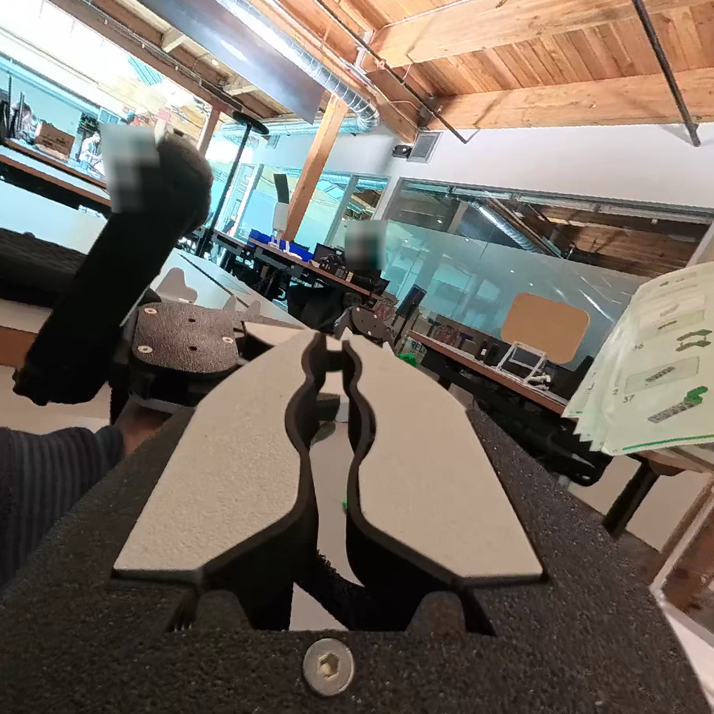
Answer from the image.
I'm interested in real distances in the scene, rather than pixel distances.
The distance separating the point at <183, 14> and the point at <183, 359> is roughly 5.46 metres.
Of the point at <183, 359> and the point at <183, 14>, the more distant from the viewpoint is the point at <183, 14>.
Between the point at <419, 558> and the point at <491, 262>, the more distant from the lens is the point at <491, 262>.
Seen from the camera, the point at <552, 71> lies at a depth of 4.36 metres.
The point at <371, 15> sits 4.67 metres from the camera.
